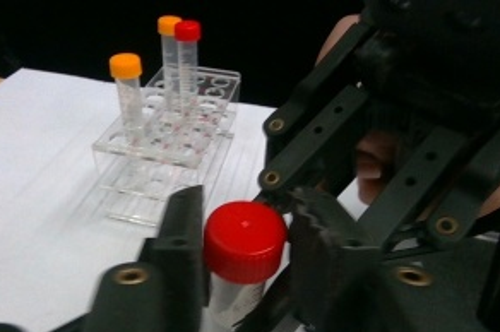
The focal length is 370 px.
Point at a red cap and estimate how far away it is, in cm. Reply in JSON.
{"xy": [245, 230], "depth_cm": 10.1}
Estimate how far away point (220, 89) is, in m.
0.348
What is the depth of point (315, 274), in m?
0.079
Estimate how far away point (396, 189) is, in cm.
11.3
